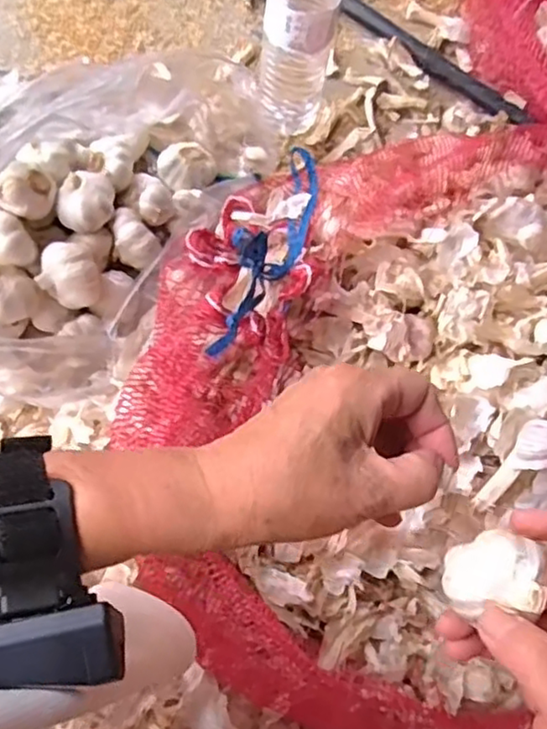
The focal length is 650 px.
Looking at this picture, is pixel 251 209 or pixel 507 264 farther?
pixel 251 209

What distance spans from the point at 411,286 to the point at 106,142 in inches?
12.34

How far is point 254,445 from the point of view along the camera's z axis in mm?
279

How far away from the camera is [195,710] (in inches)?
17.16

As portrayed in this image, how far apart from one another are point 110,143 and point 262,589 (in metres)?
0.426

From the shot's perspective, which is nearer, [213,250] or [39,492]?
[39,492]

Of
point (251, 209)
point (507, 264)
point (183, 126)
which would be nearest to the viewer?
point (507, 264)

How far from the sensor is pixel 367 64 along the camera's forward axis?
0.710 metres

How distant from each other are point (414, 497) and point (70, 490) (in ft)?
0.476

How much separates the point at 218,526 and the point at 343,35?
61.9cm

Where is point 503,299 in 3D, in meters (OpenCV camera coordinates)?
(0.183, -0.051, 0.525)

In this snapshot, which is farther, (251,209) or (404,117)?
(404,117)

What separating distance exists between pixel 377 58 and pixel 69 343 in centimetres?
44.0

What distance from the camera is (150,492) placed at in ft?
0.865

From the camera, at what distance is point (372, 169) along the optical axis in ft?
1.863

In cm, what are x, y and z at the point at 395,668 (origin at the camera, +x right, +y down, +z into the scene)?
(9.2, 23.0, 48.2)

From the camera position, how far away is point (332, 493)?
272 millimetres

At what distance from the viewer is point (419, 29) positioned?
714mm

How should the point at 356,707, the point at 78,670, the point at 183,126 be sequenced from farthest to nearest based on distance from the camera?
the point at 183,126
the point at 356,707
the point at 78,670

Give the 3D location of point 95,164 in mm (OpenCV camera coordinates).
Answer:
(-165, -185, 617)

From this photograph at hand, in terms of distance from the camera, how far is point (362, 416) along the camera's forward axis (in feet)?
0.927

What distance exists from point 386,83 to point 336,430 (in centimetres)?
52.5

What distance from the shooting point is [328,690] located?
1.534 ft
